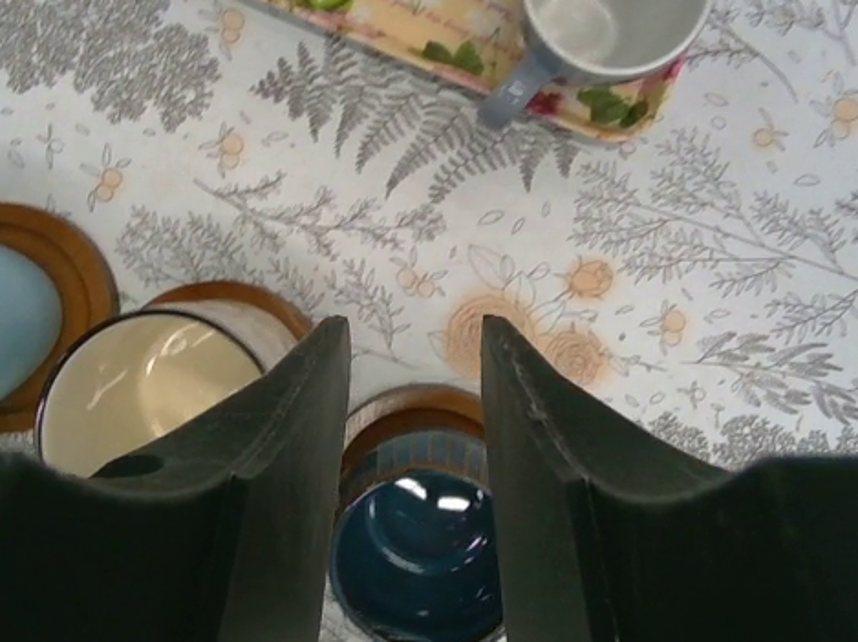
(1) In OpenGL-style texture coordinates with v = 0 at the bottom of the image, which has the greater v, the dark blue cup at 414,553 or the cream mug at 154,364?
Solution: the cream mug
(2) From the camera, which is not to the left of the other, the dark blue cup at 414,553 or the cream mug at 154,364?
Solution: the dark blue cup
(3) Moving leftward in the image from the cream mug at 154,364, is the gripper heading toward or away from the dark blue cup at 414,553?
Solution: away from
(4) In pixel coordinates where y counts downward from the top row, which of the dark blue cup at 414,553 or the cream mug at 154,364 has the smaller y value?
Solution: the cream mug
